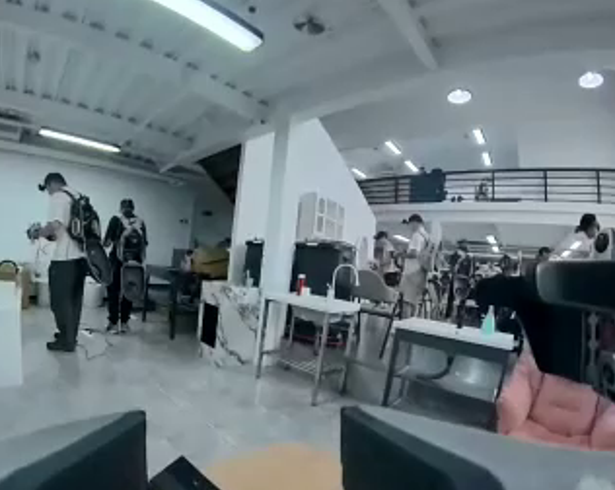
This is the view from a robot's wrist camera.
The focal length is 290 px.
### Find how much deeper pixel column 150, row 199 is than pixel column 102, row 335 in this image.
Roughly 7.2 feet.

### I'd like to know the distance between pixel column 26, row 191 and pixel column 150, row 199.
Roughly 7.2 feet.

### Pixel column 275, row 207 — depth?
Roughly 9.7 feet.

### how far away is pixel column 26, row 191 from the camera in this shot
Roughly 10.4 feet.

### Report the depth value at pixel column 168, row 230.
Roughly 16.9 feet.

### Does pixel column 324, row 292 sit beyond the 4 feet mark from the camera? (yes/no)
Yes.

